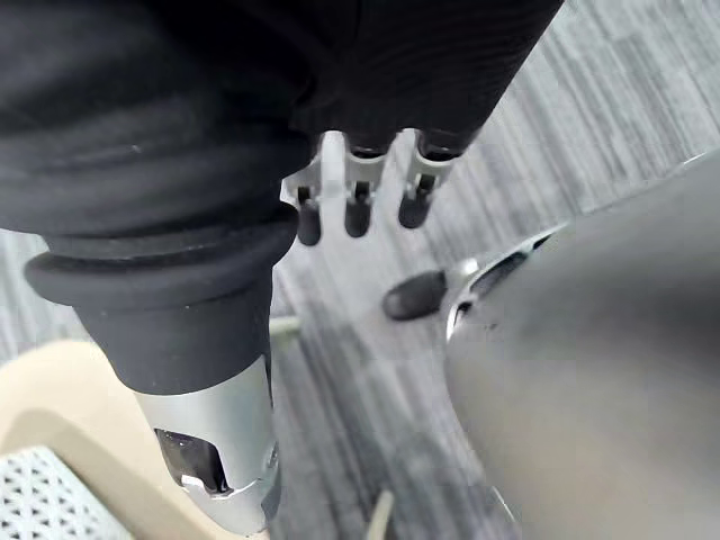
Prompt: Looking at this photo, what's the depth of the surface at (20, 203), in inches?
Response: 1.6 in

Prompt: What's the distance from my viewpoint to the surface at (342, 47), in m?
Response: 0.050 m

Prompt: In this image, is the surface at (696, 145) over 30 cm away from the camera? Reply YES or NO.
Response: YES

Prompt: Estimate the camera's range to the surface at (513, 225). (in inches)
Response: 21.7 in

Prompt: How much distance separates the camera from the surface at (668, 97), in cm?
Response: 51.7 cm

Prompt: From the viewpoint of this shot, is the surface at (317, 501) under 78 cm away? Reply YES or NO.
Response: YES

